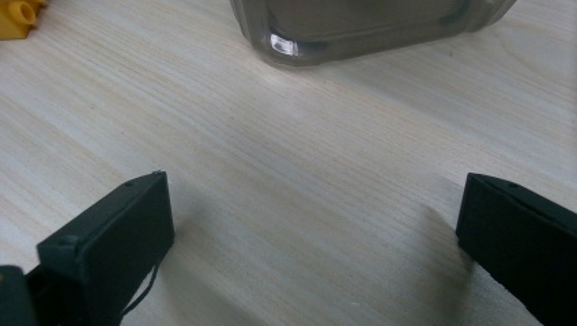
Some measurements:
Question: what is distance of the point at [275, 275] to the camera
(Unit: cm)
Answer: 9.1

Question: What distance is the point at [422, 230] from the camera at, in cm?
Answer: 9.7

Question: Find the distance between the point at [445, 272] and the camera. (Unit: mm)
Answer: 92

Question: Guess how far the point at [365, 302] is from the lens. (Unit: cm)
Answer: 8.8

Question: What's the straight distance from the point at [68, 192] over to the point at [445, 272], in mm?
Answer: 129

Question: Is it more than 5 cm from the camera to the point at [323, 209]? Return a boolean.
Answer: True

